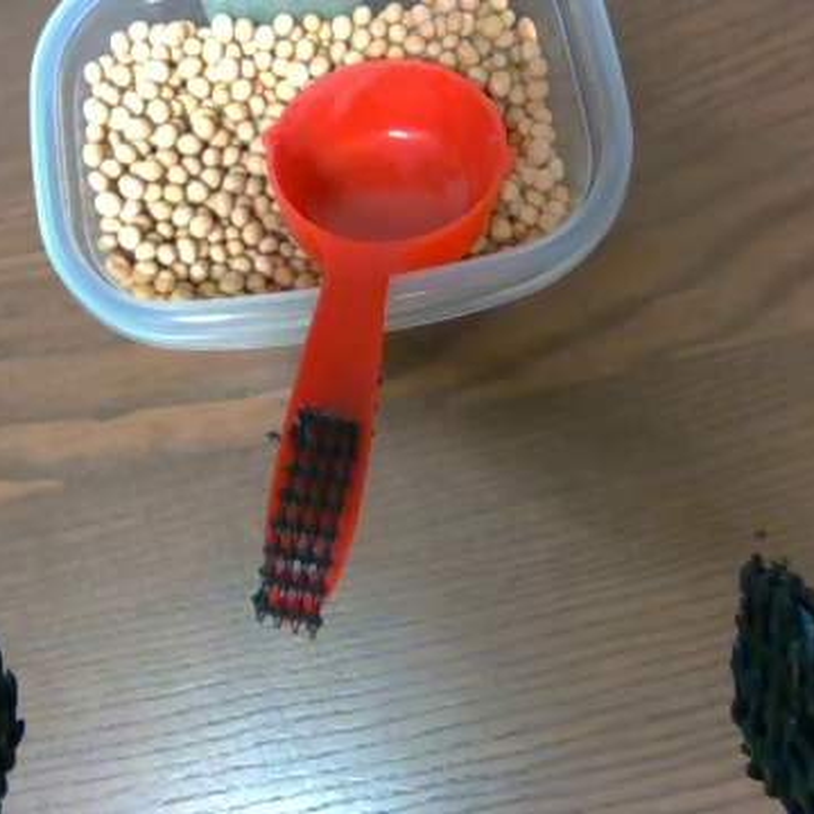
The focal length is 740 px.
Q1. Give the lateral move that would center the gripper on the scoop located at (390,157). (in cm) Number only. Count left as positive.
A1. -1.2

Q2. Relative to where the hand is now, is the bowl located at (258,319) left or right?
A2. left

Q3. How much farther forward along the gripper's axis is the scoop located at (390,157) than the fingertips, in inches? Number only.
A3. 6.1

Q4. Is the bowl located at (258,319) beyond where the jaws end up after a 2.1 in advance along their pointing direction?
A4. Yes.

